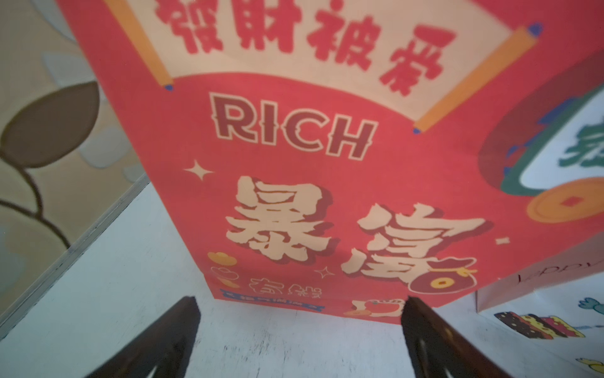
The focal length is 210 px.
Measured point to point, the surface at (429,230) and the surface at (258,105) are 100 millimeters apart.
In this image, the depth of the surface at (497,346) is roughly 231 millimeters.
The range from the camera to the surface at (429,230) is 108 millimeters.
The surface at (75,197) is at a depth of 237 millimeters.
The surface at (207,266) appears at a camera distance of 162 millimeters.
